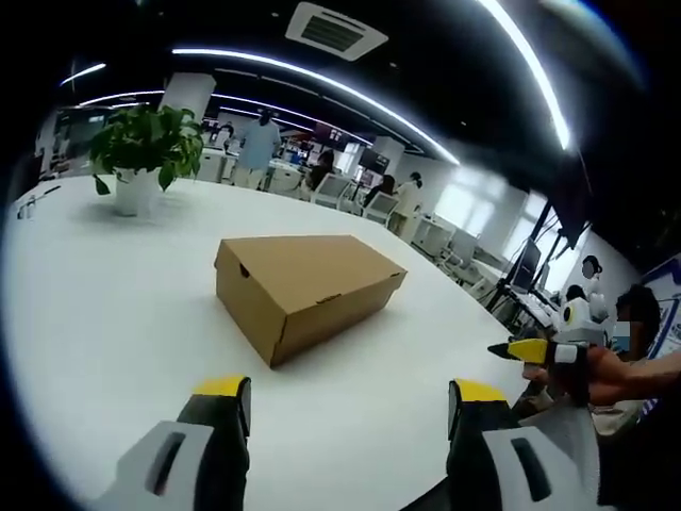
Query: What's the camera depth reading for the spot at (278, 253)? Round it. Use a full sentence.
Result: The spot at (278, 253) lies at roughly 29 cm from the camera.
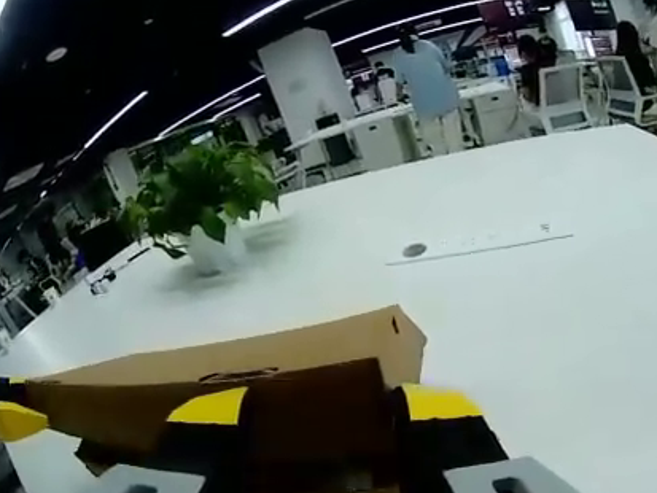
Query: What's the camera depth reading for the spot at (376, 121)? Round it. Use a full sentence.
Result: The spot at (376, 121) lies at roughly 300 cm from the camera.
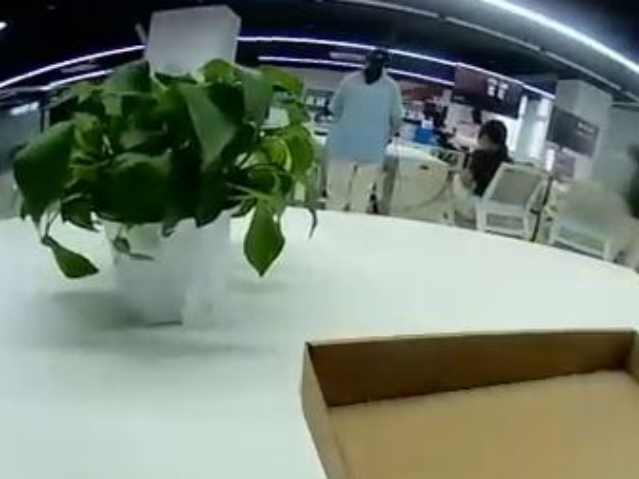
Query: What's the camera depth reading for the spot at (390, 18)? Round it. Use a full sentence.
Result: The spot at (390, 18) lies at roughly 470 cm from the camera.
